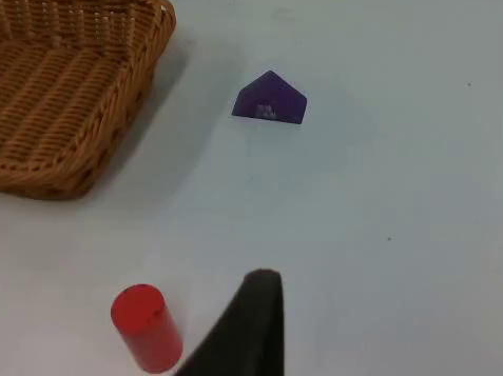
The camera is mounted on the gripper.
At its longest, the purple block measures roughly 5 cm.
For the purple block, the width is 4 cm.
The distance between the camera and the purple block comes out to 50 cm.
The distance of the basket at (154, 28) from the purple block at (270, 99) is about 10 cm.
